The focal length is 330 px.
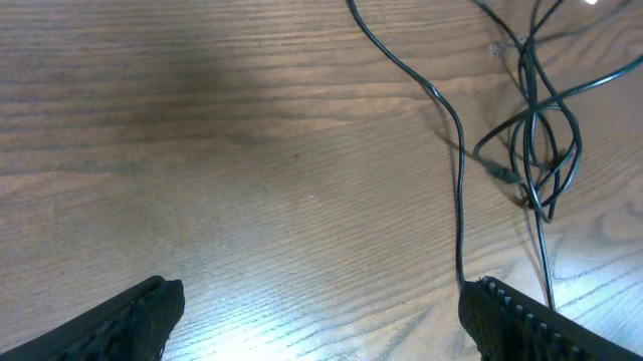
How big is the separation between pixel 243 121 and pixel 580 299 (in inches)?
15.85

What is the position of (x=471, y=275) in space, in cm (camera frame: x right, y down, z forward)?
(14.2, 9.1, 31.3)

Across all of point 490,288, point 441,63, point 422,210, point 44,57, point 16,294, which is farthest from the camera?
point 441,63

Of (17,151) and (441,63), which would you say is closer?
(17,151)

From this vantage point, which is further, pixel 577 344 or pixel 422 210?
pixel 422 210

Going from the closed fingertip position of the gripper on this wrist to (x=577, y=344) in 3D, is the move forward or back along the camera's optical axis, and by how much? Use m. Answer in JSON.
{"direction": "back", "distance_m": 0.034}

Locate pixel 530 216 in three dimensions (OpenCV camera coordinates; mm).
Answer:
(225, 38, 352)

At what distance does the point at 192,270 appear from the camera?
23.1 centimetres

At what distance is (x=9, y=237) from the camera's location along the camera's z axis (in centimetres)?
19.9

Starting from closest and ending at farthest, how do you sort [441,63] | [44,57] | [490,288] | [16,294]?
1. [490,288]
2. [16,294]
3. [44,57]
4. [441,63]

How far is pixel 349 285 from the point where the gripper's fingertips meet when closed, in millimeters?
183

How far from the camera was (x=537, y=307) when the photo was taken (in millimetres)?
75

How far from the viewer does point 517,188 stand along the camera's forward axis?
35.1cm

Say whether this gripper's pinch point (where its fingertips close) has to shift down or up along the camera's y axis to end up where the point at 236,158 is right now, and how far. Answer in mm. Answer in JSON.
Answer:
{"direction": "up", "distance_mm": 51}

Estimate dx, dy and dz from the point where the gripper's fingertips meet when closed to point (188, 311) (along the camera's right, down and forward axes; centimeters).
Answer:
(-9.3, 5.7, 13.0)

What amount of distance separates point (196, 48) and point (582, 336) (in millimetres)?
280

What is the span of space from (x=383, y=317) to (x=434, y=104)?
210 mm

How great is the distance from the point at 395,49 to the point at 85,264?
0.313m

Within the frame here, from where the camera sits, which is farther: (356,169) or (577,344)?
(356,169)

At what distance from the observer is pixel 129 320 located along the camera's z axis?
7.9 centimetres

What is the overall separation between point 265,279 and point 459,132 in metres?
0.237

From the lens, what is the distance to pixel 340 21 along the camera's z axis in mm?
307

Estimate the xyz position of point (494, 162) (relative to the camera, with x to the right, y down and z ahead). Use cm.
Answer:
(18.2, -1.9, 34.5)

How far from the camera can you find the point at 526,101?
0.377 m

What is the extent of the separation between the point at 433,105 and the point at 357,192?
126 mm

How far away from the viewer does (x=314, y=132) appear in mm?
280

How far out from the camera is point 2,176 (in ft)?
0.665
